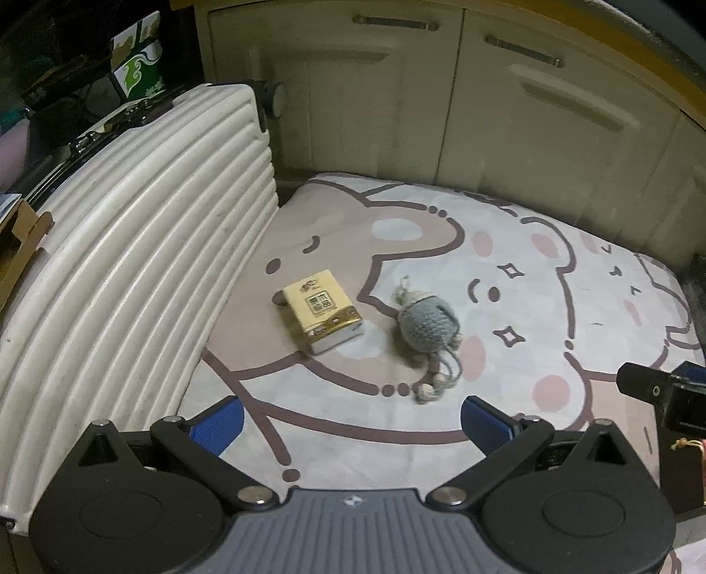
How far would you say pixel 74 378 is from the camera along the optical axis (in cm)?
15.5

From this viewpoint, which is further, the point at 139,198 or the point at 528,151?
the point at 528,151

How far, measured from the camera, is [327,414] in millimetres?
272

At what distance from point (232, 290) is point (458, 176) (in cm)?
36.2

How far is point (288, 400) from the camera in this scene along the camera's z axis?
279 mm

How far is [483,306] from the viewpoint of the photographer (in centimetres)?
33.6

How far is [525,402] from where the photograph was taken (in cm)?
27.5

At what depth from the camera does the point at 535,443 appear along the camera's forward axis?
7.6 centimetres

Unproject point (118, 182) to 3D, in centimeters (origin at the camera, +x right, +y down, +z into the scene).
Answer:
(-15.9, -9.5, 16.6)

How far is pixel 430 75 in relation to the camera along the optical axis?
326 mm

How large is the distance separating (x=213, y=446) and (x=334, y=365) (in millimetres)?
195

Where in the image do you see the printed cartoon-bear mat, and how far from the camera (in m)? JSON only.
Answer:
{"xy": [521, 283], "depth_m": 0.358}

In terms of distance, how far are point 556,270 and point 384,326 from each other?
10.08 inches

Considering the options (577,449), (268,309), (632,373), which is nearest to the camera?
(577,449)

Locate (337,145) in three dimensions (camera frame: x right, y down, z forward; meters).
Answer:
(-0.022, -0.267, 0.446)

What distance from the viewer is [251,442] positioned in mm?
257

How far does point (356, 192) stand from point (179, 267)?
0.28 m

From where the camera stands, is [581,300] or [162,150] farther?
[581,300]
